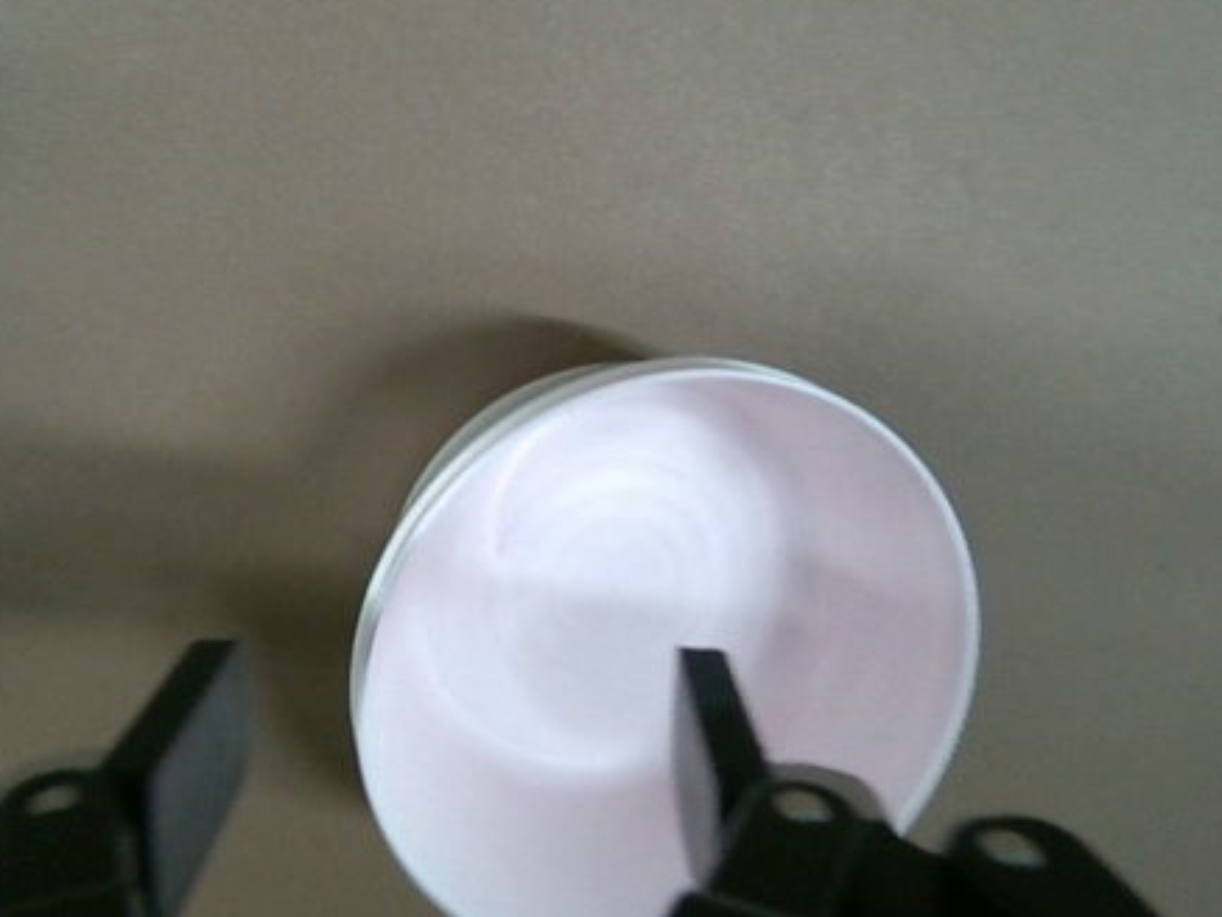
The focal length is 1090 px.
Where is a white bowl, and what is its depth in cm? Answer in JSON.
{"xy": [624, 513], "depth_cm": 22.2}
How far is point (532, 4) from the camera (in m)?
0.22
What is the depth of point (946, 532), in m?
0.20
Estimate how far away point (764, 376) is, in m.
0.20
